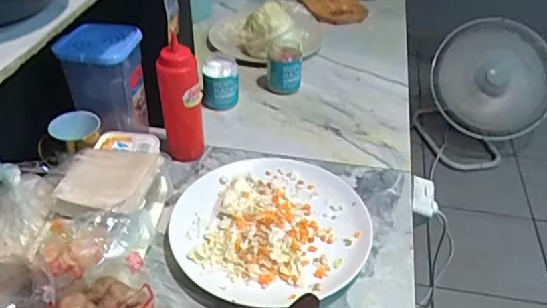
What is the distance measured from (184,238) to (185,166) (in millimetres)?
176

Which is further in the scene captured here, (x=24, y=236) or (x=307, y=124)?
(x=307, y=124)

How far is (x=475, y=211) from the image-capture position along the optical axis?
2127 millimetres

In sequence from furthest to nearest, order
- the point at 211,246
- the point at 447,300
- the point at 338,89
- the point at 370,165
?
the point at 447,300
the point at 338,89
the point at 370,165
the point at 211,246

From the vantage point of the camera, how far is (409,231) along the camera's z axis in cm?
75.6

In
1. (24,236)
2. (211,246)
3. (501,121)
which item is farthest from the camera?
(501,121)

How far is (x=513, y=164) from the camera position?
7.666 ft

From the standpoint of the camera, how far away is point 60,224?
62.3 centimetres

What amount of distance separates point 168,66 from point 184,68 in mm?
24

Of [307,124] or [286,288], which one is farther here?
[307,124]

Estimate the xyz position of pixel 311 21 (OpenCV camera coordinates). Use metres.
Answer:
(0.091, -0.319, 1.266)

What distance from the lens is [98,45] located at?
779mm

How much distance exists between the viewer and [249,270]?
0.660 metres

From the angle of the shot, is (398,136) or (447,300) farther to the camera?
(447,300)

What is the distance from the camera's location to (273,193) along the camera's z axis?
0.773m

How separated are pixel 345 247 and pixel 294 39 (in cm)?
50.9

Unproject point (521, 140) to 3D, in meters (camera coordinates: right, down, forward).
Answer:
(1.106, -0.058, 2.352)

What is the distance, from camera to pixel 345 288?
66.0cm

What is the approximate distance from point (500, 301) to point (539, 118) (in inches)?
38.63

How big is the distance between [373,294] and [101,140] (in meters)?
0.432

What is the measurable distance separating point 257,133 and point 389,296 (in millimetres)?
386

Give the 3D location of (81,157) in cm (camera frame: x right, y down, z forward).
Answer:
(-24.3, 0.4, 66.6)

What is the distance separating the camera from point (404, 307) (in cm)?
64.7
